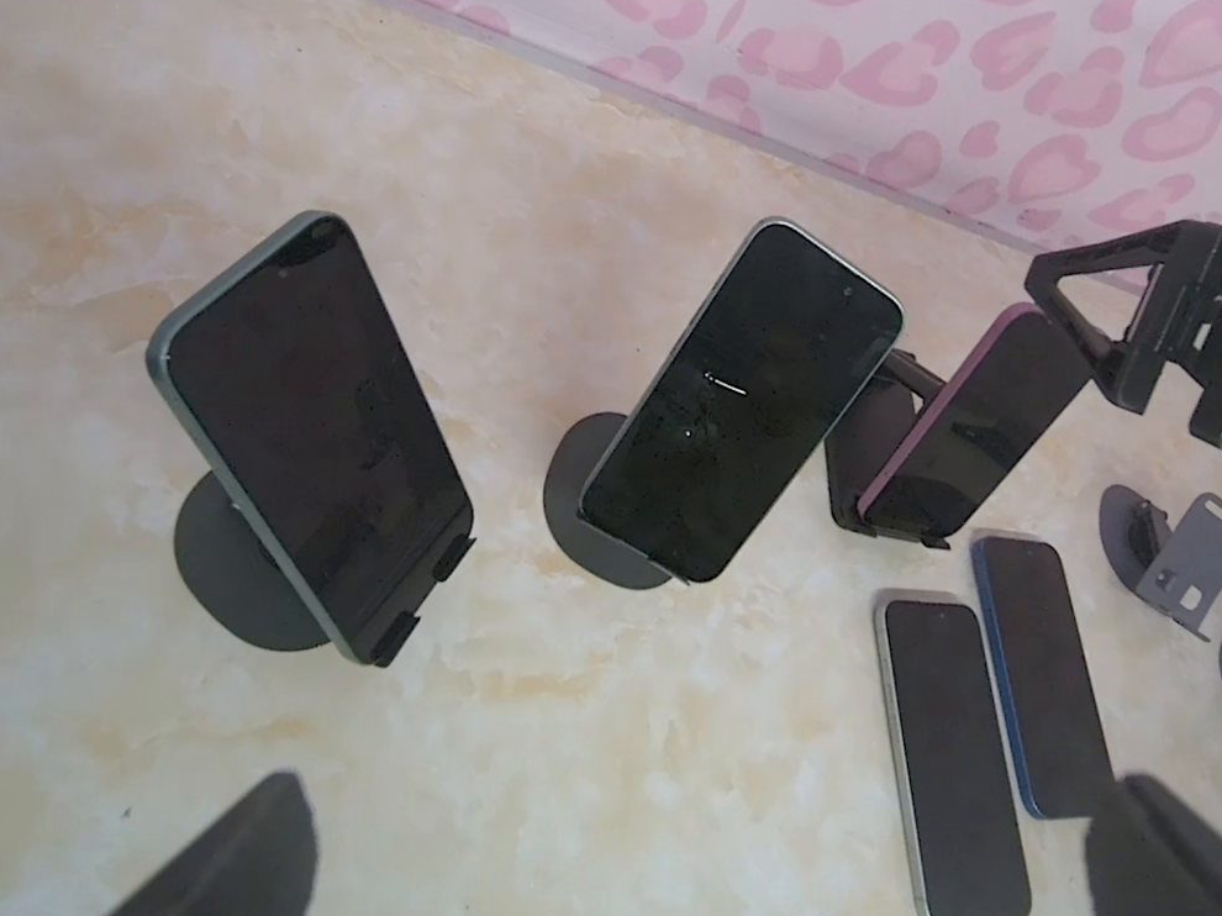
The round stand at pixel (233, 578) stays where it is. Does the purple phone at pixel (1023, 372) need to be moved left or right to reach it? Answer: Left
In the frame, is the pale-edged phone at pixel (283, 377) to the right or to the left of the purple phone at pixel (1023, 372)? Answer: Left
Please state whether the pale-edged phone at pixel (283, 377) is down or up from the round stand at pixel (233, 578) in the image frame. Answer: Up
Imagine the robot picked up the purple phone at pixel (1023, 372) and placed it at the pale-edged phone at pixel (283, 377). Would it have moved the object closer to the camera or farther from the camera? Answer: Closer
